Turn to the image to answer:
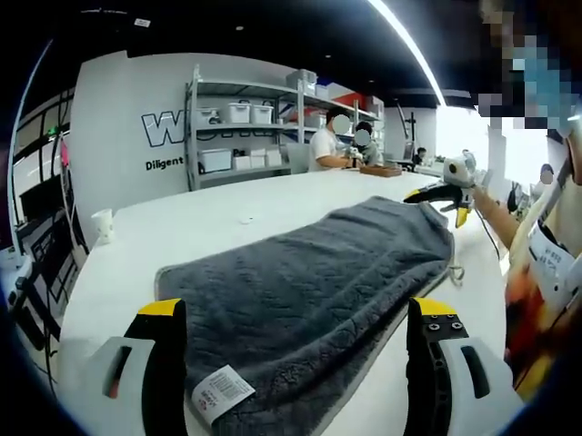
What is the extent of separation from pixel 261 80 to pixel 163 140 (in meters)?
1.848

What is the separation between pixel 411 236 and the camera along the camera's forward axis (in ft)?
1.196

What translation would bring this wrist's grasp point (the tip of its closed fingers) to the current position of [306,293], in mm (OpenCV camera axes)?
(18, 46, 107)

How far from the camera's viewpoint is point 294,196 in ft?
2.383

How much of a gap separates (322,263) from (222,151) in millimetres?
2311

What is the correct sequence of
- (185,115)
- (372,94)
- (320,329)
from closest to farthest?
(320,329) → (185,115) → (372,94)

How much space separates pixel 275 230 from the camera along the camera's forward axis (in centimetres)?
43.3

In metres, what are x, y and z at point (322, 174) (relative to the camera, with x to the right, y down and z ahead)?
(0.196, -0.303, 1.330)

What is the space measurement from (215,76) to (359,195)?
280.7cm

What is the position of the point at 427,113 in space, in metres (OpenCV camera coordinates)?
(4.123, -3.213, 4.249)

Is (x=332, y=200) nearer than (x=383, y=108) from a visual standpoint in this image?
Yes

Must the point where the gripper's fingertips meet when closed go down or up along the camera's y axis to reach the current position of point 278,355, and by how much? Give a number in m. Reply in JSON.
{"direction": "down", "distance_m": 0.077}

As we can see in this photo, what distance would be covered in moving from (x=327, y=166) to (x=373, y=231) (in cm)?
133.4

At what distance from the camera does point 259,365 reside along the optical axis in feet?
0.435

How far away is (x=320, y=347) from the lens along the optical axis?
13.7 cm

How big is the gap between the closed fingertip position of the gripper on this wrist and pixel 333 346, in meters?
0.072

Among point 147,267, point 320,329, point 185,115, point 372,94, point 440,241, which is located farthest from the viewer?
point 372,94

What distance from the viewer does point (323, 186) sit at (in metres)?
0.915

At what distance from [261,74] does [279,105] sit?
0.667 meters

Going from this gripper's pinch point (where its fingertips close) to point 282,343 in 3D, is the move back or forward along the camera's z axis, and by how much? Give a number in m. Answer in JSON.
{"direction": "forward", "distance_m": 0.036}

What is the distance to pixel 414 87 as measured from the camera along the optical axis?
3427 millimetres

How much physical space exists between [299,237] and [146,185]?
8.275ft

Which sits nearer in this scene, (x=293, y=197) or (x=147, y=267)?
(x=147, y=267)

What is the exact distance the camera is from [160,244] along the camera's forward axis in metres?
0.357

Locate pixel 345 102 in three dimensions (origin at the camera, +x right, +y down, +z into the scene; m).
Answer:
(1.286, -2.944, 4.154)

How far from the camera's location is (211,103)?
2178 mm

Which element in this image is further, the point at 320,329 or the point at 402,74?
the point at 402,74
